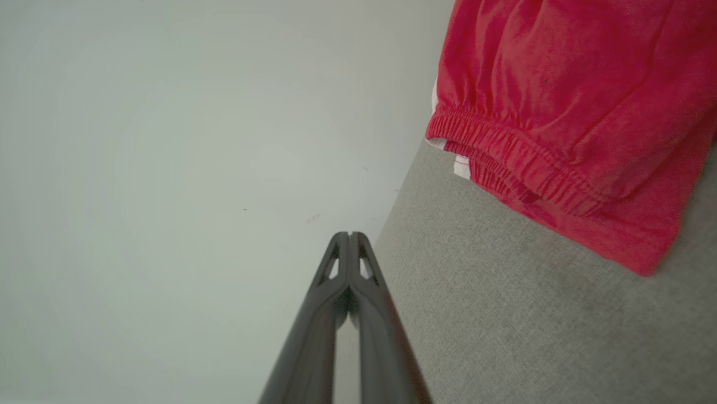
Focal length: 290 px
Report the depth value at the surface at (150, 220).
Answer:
517 mm
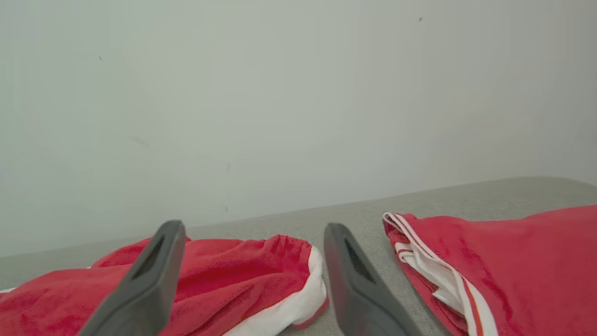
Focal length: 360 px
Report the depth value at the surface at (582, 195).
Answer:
433 mm
